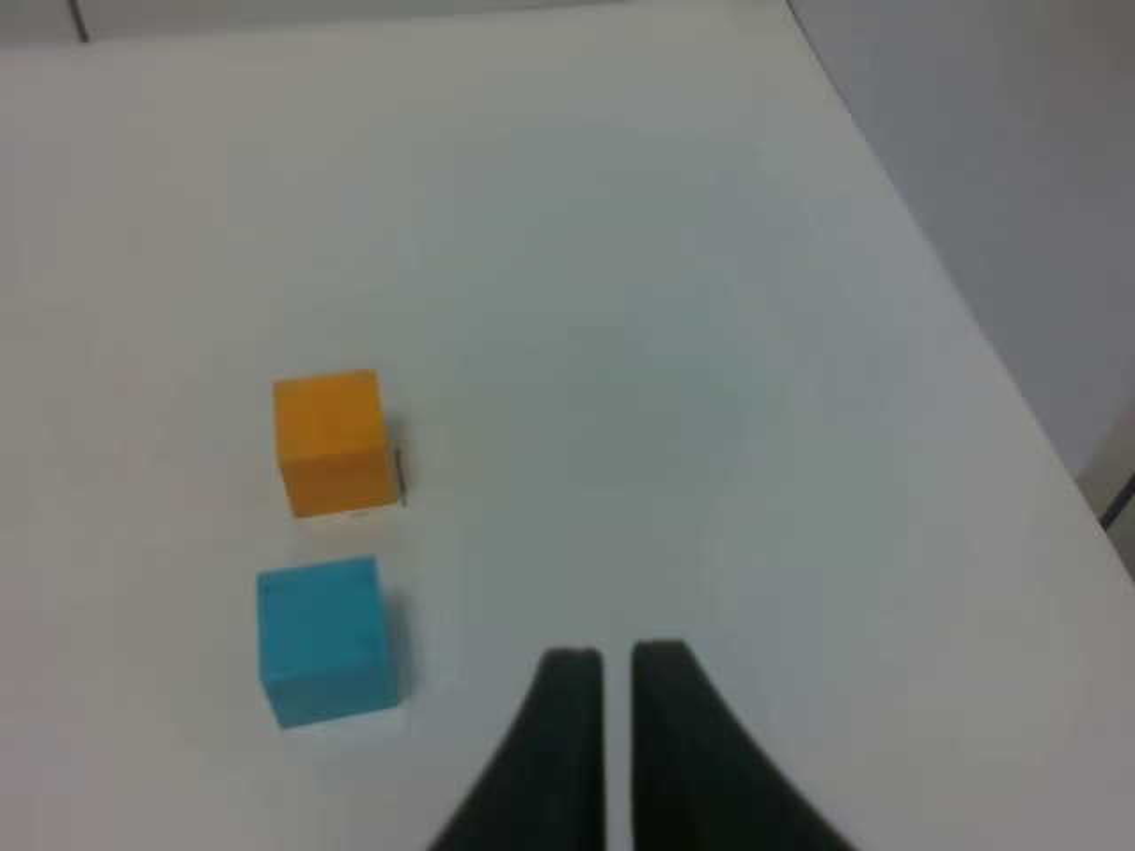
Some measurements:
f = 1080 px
Pushing the blue cube at pixel (325, 648) from its right side in the image, would it travel toward the middle or the edge of the photo?
The edge
When handing tools across in bottom-to-top image order, which of the blue cube at pixel (325, 648) or the orange block at pixel (332, 452) passes over last?
The orange block
